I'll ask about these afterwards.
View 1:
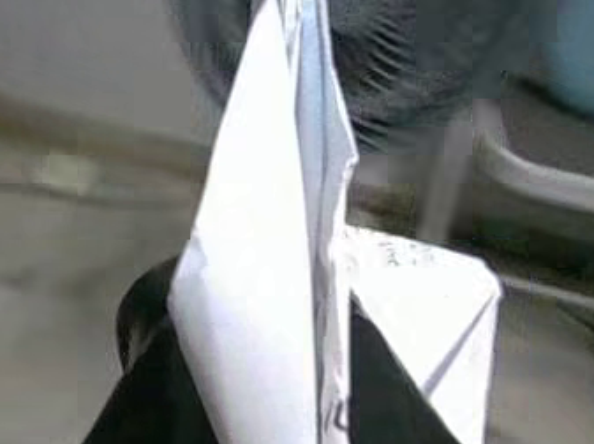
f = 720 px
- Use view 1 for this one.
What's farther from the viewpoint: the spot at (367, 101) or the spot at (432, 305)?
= spot at (367, 101)
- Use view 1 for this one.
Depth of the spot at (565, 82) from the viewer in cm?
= 111.0
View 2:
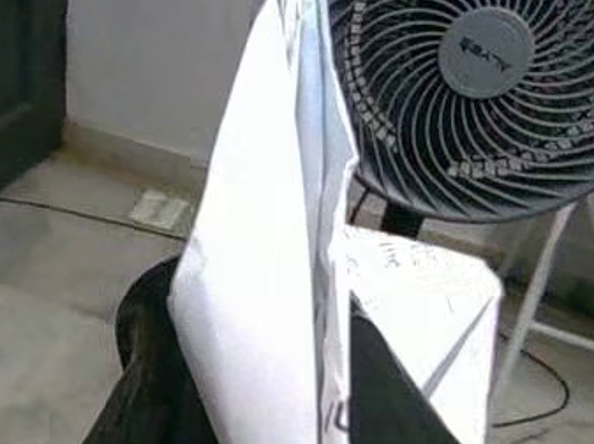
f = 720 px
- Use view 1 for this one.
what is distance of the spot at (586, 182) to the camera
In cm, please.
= 95.0
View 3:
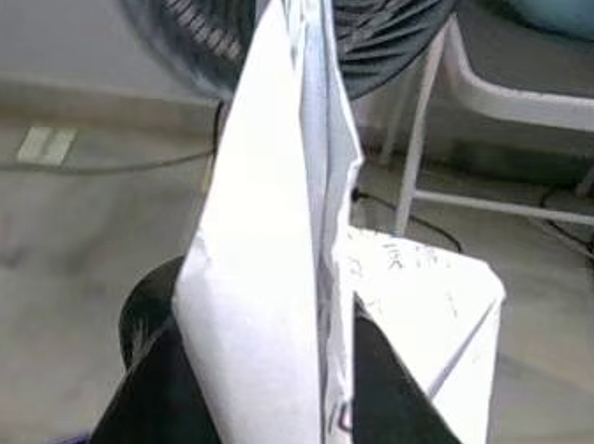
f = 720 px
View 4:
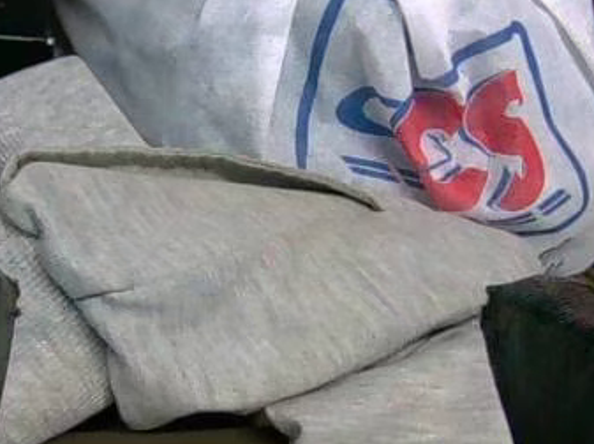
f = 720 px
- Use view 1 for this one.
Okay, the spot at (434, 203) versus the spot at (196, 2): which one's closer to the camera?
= spot at (196, 2)
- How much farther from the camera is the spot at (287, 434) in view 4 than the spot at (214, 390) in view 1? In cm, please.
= 16.2
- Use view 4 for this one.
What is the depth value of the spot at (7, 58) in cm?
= 26.6
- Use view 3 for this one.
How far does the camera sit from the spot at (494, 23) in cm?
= 110.7
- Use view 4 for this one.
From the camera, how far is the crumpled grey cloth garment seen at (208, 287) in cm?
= 21.4
